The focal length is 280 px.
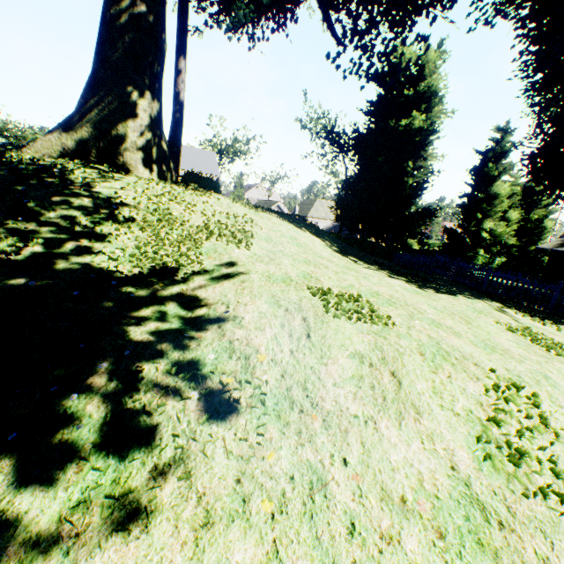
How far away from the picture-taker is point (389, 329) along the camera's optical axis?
445 centimetres

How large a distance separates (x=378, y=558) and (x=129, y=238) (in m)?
6.35

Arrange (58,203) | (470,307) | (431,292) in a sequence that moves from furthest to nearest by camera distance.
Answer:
(431,292) > (470,307) > (58,203)

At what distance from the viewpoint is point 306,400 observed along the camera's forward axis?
330cm

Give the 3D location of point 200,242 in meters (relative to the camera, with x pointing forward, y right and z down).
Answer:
(6.58, -1.90, -0.91)

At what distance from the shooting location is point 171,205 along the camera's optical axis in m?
7.94

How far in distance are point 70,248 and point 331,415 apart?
18.1 ft

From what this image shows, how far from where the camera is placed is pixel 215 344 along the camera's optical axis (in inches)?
145

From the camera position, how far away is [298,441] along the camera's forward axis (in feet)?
9.21

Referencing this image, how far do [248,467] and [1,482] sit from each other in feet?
6.34

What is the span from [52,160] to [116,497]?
1018 cm

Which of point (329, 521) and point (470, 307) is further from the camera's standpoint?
point (470, 307)

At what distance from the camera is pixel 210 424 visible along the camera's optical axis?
2.73 metres

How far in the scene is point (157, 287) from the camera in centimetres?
483

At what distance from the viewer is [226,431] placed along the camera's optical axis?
8.88 feet

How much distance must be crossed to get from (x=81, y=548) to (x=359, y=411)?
2538mm

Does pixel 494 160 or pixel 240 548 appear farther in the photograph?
pixel 494 160

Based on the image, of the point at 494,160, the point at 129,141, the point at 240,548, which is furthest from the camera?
the point at 494,160

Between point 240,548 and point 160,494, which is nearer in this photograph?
point 240,548

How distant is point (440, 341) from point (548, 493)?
2119 millimetres

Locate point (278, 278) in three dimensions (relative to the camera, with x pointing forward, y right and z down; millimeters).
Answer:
(5582, -78, -61)

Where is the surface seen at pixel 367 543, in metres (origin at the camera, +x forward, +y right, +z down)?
(2.24, 0.68, 2.08)

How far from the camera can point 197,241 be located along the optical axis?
21.4 feet
